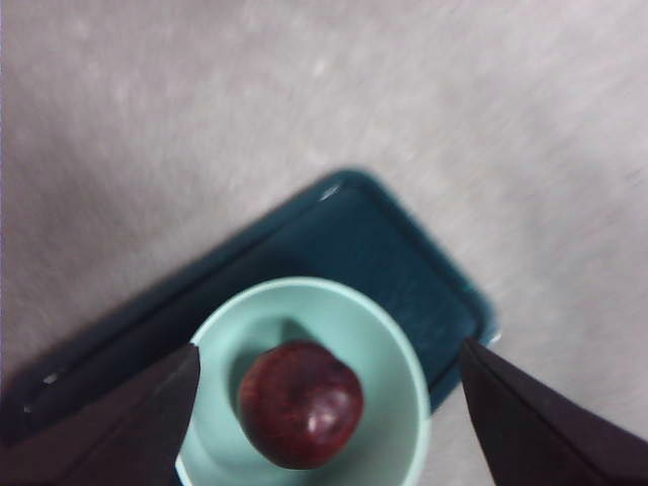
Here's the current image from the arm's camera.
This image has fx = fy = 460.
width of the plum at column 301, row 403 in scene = 6.0 centimetres
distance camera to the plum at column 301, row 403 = 21.7 centimetres
